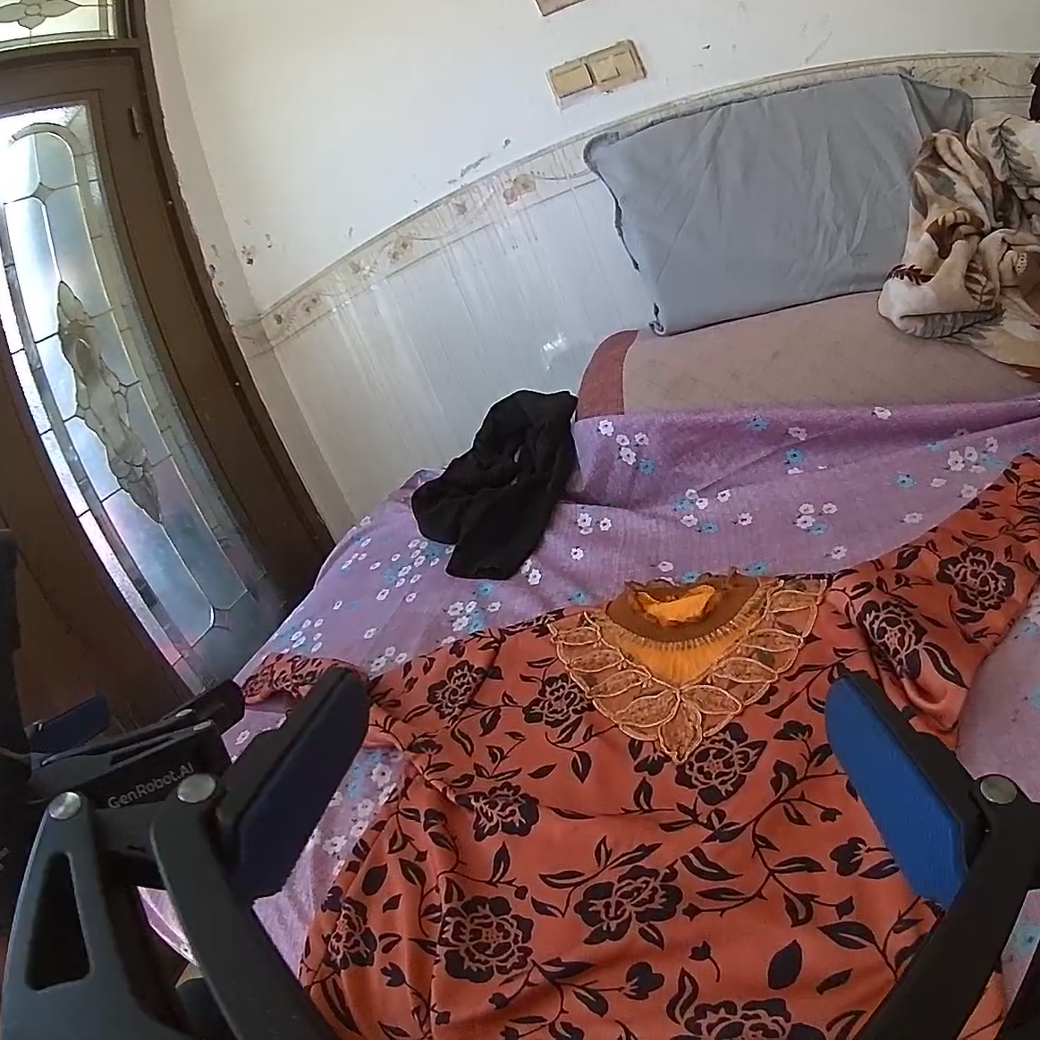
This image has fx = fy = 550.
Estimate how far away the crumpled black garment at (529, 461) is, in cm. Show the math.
Real size ≈ 29.1 cm
Edge pixels: (452, 546), (575, 411)
Size in the image = √((575 - 452)² + (546 - 411)²) = 183 px
Depth = focal length · real size / size in the image = 550 · 29.1 / 183 = 87.5 cm
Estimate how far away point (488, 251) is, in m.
1.002
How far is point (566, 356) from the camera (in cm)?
107.3
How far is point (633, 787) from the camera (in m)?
0.373
